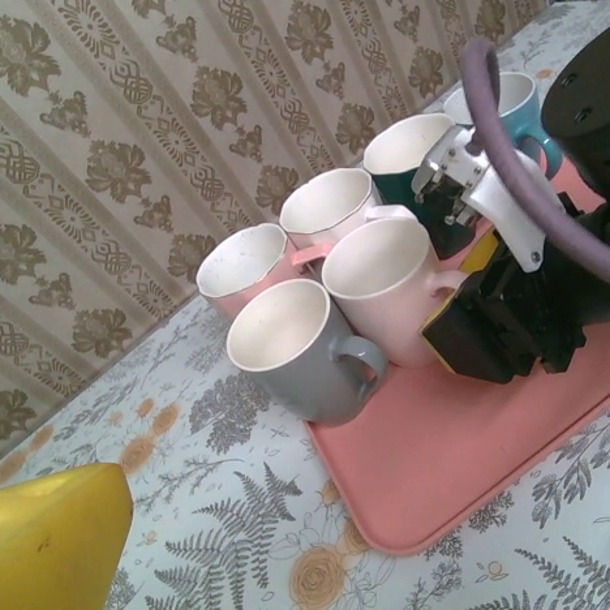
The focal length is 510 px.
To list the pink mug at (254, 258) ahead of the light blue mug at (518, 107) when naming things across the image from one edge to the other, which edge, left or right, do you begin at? left
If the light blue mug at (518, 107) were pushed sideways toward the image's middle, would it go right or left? left
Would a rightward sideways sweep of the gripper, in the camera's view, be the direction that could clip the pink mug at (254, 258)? no
